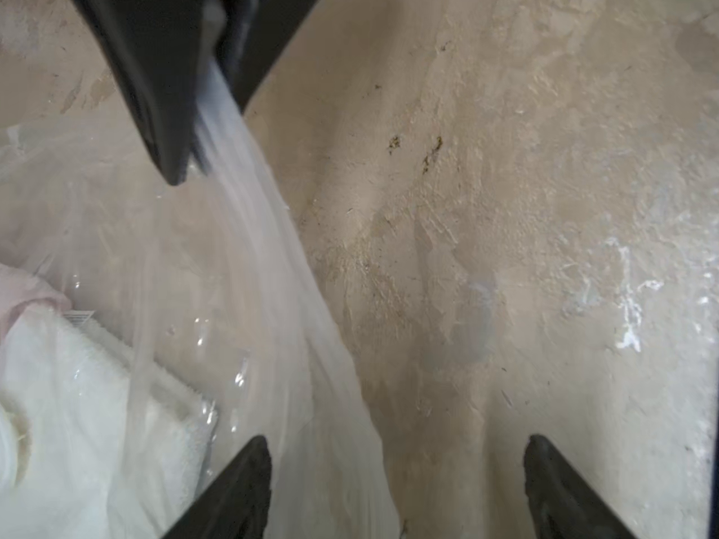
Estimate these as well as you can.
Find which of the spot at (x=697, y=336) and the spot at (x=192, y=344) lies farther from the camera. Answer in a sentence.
Out of the spot at (x=697, y=336) and the spot at (x=192, y=344), the one further from the camera is the spot at (x=192, y=344).
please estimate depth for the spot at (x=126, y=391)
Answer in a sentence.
Relative to the camera, the spot at (x=126, y=391) sits at a depth of 21.4cm.
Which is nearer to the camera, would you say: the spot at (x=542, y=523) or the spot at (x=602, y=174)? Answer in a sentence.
From the camera's viewpoint, the closer of the spot at (x=542, y=523) and the spot at (x=602, y=174) is the spot at (x=542, y=523).
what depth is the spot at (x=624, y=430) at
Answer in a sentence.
In this image, the depth of the spot at (x=624, y=430) is roughly 12.1cm.
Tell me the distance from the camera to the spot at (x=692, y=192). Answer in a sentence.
Along the camera's viewing axis, the spot at (x=692, y=192) is 11.9cm out.
